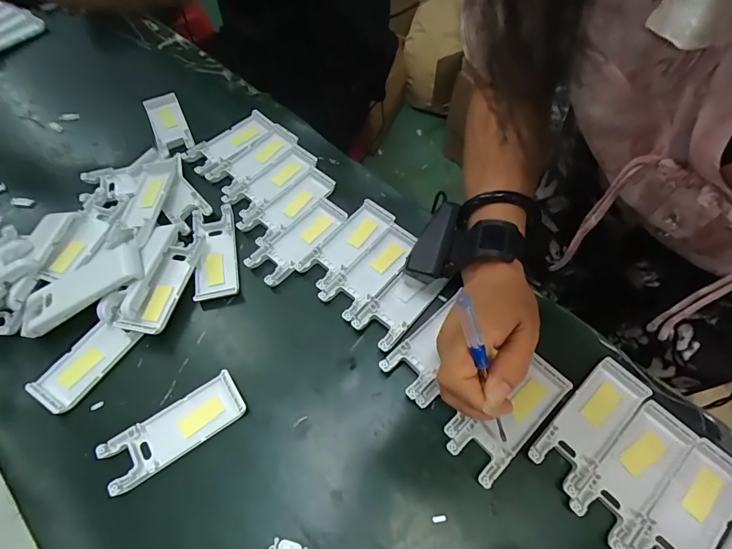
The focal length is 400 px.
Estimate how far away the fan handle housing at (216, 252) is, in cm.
39.2
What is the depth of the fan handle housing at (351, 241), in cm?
39.0
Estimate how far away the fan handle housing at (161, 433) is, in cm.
31.0
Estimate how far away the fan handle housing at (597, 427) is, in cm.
30.2
